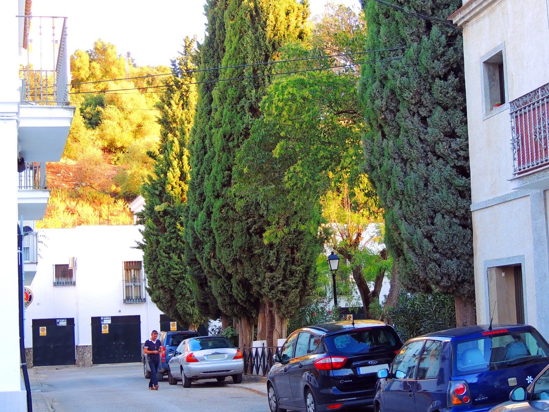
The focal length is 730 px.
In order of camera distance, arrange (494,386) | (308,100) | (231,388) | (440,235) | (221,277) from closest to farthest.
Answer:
1. (494,386)
2. (440,235)
3. (308,100)
4. (231,388)
5. (221,277)

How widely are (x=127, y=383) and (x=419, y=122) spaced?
51.0ft

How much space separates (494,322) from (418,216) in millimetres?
2354

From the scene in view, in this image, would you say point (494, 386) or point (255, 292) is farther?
point (255, 292)

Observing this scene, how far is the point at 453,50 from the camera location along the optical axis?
14258mm

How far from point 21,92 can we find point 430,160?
25.4 feet

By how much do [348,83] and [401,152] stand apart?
11.3ft

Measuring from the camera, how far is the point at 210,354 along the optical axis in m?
20.8

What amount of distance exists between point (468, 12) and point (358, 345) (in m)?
6.47

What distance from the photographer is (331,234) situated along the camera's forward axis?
25453 millimetres

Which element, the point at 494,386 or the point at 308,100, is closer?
the point at 494,386

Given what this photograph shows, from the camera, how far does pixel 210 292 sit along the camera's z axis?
89.0 feet

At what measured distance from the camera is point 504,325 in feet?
28.2

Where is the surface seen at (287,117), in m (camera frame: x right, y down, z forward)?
(0.30, -2.04, 16.75)

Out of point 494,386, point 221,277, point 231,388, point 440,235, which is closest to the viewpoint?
point 494,386

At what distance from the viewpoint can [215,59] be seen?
83.4 feet

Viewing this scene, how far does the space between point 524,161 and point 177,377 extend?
14706 mm

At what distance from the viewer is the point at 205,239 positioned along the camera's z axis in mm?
24219

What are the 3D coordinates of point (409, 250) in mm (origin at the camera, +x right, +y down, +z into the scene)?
(2591, 847, 13914)

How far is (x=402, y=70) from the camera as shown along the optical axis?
46.9 feet

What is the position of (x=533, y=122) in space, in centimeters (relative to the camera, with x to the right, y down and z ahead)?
(385, -124, 1080)

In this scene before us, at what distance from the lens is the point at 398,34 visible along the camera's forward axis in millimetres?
14812

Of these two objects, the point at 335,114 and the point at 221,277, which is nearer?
the point at 335,114
